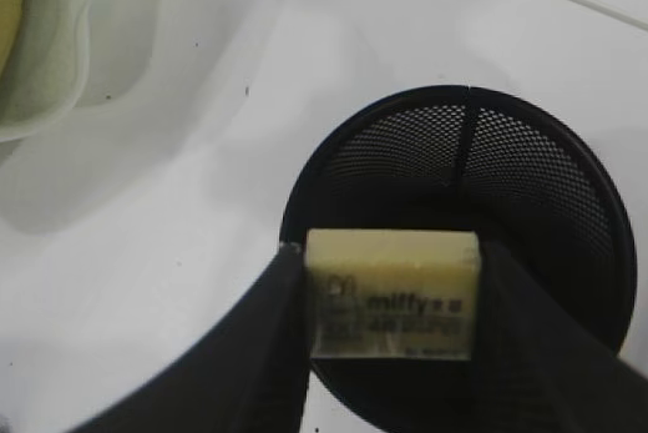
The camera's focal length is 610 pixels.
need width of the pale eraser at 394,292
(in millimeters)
29 mm

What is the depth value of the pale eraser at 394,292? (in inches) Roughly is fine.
4 in

